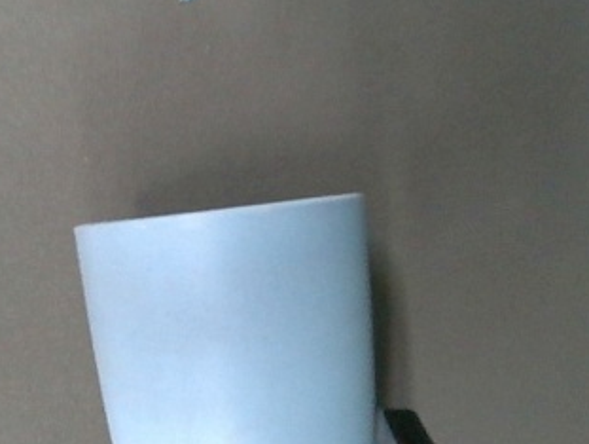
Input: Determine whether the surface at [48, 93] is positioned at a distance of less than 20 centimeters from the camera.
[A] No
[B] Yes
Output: A
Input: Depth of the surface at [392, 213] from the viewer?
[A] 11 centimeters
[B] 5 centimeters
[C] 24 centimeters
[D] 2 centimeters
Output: C
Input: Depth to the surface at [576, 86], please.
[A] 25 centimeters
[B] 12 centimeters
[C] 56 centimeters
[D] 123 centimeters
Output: A
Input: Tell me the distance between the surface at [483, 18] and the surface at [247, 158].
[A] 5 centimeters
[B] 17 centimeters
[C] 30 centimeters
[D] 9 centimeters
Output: D
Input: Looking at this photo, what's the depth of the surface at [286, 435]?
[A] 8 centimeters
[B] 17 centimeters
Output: B
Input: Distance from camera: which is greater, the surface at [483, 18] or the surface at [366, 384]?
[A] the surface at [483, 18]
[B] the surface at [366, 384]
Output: A
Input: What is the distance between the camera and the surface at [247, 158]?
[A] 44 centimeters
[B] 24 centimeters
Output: B
